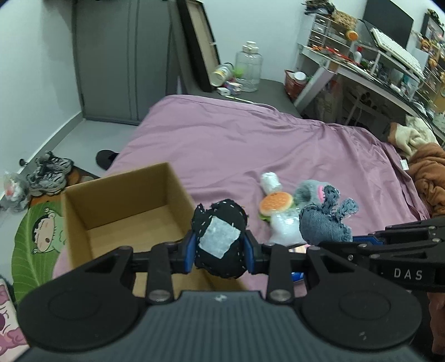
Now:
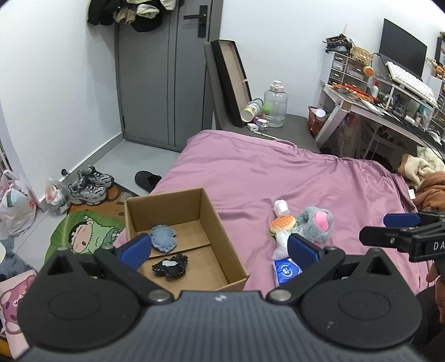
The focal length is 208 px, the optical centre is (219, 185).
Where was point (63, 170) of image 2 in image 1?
[21, 160]
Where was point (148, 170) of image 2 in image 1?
[110, 148]
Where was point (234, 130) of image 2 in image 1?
[203, 94]
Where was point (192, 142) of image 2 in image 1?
[153, 110]
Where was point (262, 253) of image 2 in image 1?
hidden
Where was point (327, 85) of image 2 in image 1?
[307, 47]
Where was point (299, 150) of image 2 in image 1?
[280, 114]
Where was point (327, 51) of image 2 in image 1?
[306, 14]
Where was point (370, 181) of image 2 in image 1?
[361, 150]
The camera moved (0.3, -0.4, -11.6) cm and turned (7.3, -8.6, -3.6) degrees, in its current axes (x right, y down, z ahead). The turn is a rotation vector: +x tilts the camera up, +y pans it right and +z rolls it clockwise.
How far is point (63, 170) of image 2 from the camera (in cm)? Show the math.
In image 1: (21, 160)
Lens distortion: too large to triangulate
Depth by eye ≈ 106.1 cm
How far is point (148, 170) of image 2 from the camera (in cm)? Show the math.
In image 1: (110, 148)
Lens distortion: too large to triangulate
Depth by eye ≈ 136.3 cm
